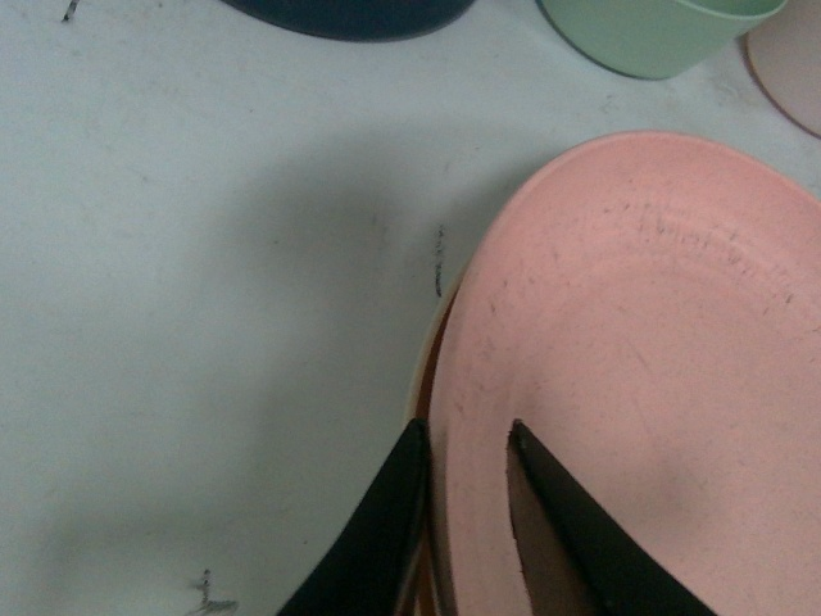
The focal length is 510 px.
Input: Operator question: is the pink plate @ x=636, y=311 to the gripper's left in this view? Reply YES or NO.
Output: NO.
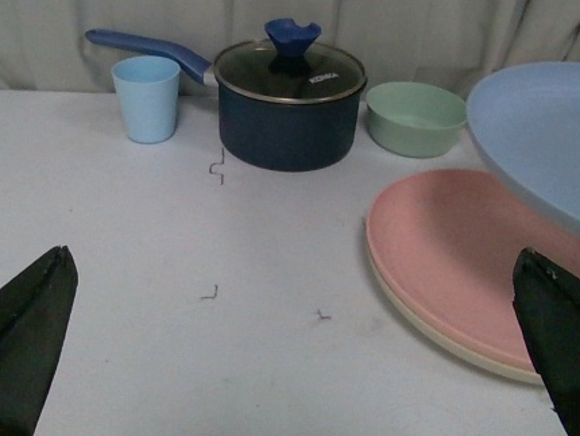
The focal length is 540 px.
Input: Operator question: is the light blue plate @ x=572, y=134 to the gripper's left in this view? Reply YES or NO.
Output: NO.
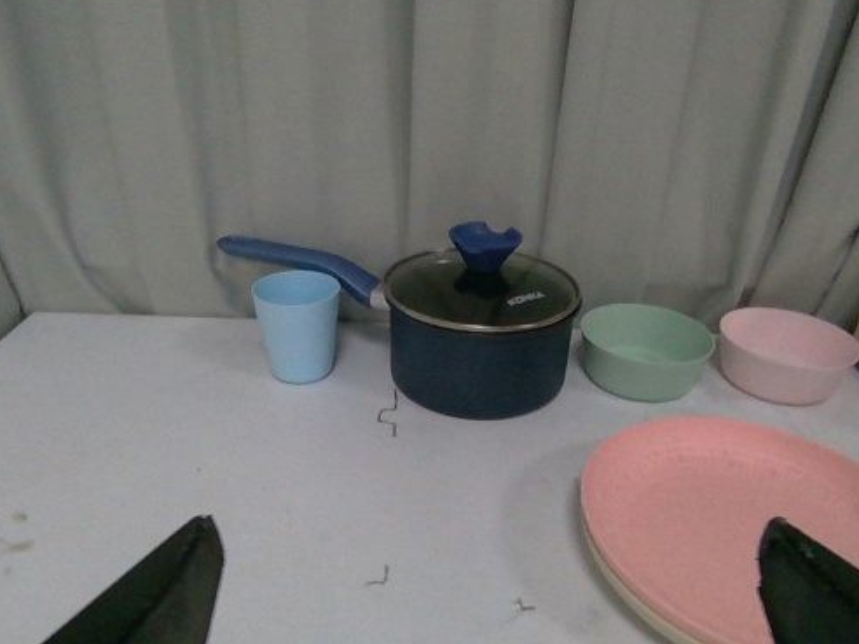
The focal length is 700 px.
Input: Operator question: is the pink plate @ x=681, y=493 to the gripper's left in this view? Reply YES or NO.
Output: NO.
